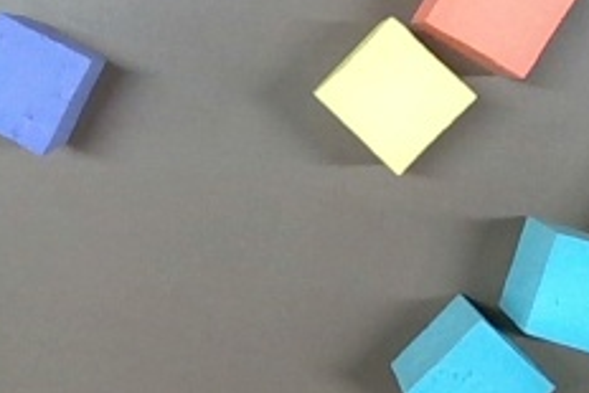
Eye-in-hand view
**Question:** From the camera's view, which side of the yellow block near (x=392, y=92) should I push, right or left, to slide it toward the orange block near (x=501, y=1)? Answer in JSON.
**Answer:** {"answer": "left"}

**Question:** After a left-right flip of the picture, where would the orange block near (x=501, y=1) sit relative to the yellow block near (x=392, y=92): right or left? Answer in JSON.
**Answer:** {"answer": "left"}

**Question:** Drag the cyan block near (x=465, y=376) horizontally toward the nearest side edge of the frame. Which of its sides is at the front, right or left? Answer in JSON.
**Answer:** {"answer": "right"}

